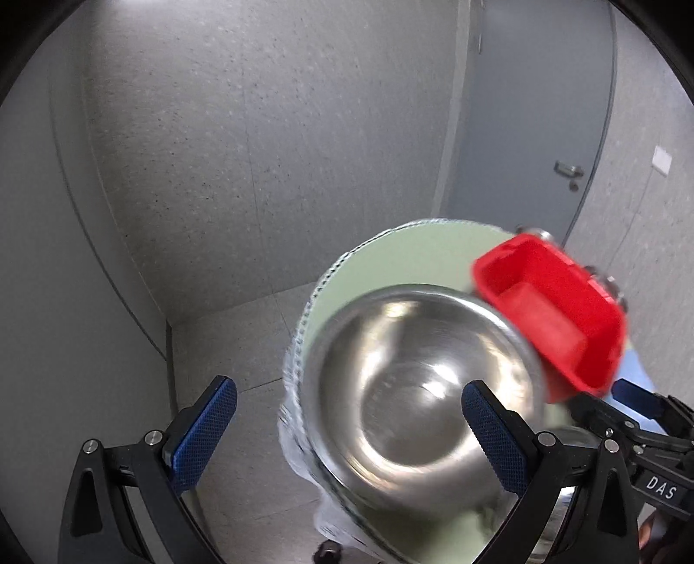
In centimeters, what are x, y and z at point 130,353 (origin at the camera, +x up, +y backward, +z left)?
(-23.6, -83.4, 89.8)

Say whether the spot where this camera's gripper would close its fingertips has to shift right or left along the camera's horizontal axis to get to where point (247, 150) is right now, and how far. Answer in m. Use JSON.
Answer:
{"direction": "left", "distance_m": 0.386}

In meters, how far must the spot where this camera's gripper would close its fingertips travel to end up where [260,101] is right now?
1.041

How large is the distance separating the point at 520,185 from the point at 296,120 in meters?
1.013

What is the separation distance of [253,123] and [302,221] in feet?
1.728

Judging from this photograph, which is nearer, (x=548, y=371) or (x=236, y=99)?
(x=548, y=371)

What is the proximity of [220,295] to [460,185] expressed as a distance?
1423 mm

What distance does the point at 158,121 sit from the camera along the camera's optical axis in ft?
2.036

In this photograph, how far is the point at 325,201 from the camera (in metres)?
1.215

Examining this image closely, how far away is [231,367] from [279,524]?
74.5 centimetres

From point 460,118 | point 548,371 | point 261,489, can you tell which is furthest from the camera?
point 460,118

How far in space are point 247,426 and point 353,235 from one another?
110.2cm

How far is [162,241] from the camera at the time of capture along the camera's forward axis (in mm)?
936

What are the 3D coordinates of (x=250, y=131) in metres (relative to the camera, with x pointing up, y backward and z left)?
(0.628, -0.836, 0.364)

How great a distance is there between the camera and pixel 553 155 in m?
0.743

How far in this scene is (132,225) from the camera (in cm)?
81.4

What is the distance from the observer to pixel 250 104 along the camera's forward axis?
0.756m

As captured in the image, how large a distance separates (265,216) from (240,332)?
1.948 ft

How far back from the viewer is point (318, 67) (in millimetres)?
750

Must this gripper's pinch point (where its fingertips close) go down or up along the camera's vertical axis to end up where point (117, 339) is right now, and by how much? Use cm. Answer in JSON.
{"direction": "down", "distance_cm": 13.3}

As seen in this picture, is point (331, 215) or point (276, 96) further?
point (331, 215)

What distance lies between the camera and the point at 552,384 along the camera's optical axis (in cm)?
25.5

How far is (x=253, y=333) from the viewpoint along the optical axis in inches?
50.86

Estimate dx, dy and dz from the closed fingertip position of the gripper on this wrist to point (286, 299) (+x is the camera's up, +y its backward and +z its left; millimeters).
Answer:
(21, -1319, 327)

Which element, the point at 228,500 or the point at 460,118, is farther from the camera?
the point at 460,118

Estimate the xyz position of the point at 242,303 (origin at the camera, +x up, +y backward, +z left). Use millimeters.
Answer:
(-38, -1410, 574)

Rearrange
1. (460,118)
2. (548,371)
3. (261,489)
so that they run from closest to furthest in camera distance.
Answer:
(548,371) < (261,489) < (460,118)
